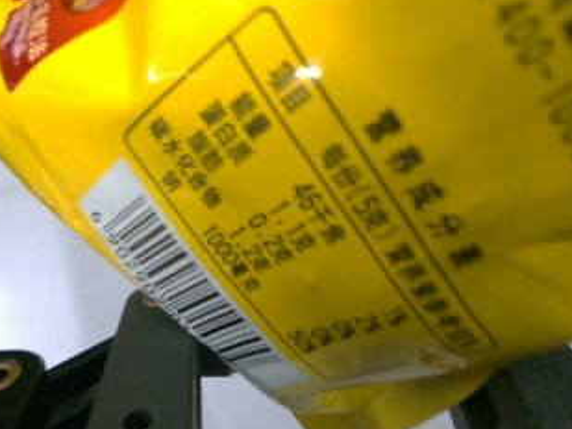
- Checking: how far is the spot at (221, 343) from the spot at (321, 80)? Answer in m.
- 0.045 metres
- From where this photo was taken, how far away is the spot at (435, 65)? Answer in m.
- 0.040 metres
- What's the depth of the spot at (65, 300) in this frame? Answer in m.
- 0.173 metres
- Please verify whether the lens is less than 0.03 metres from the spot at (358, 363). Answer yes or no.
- no
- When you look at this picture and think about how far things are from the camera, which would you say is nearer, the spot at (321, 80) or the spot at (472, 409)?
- the spot at (321, 80)
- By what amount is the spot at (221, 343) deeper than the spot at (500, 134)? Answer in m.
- 0.024 metres
